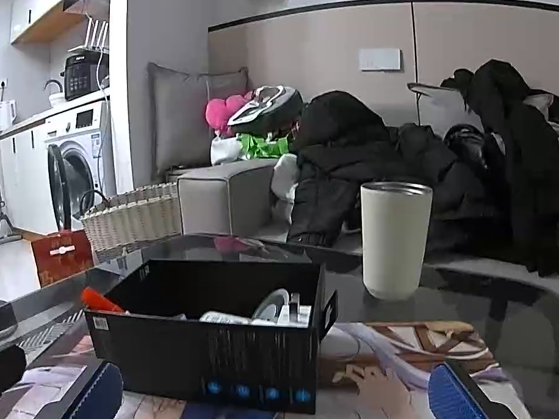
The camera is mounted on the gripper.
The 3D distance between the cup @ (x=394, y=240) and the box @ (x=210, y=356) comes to 0.250m.
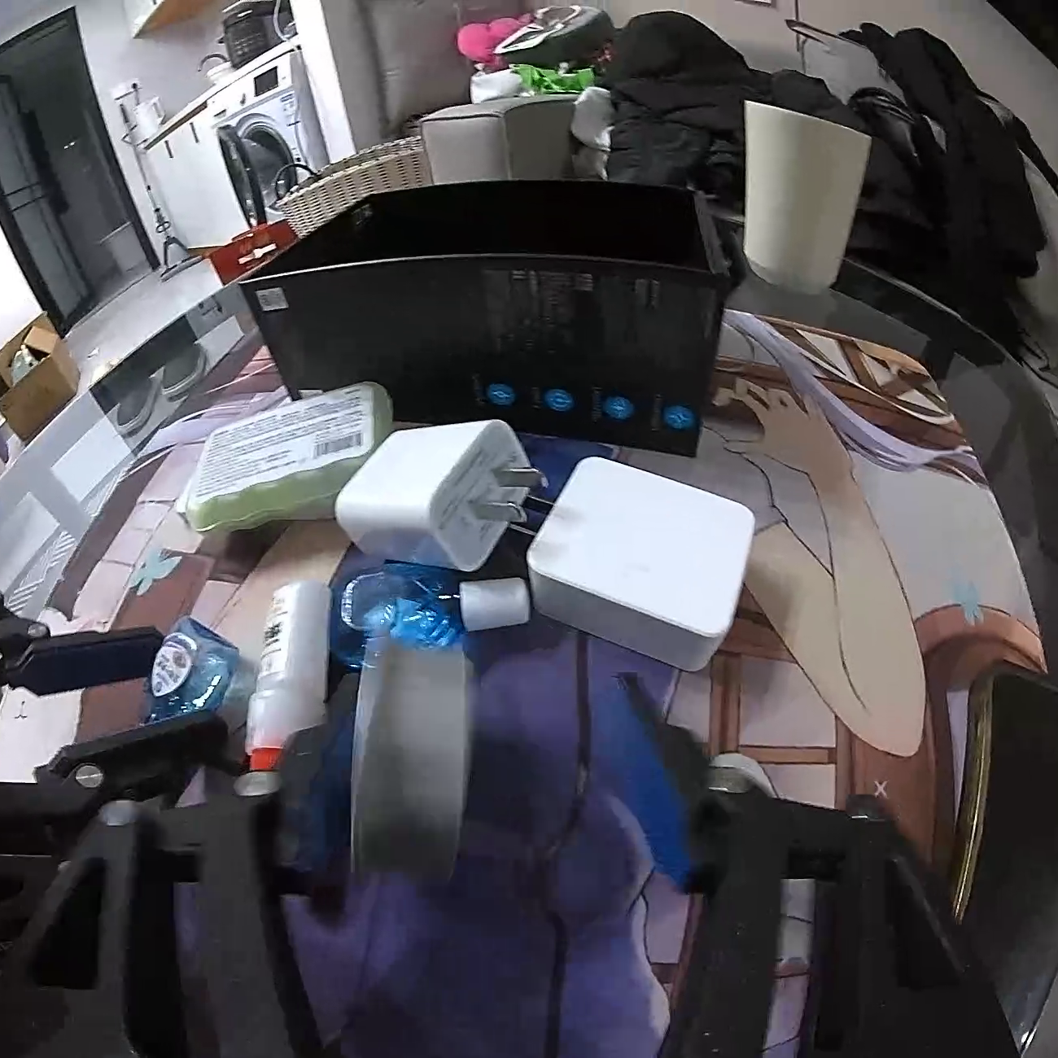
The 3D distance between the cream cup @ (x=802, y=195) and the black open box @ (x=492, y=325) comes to 0.246m.
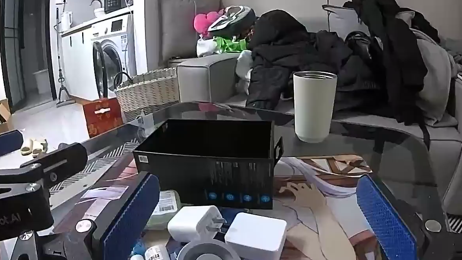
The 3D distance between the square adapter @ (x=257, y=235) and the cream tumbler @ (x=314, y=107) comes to 0.280m.
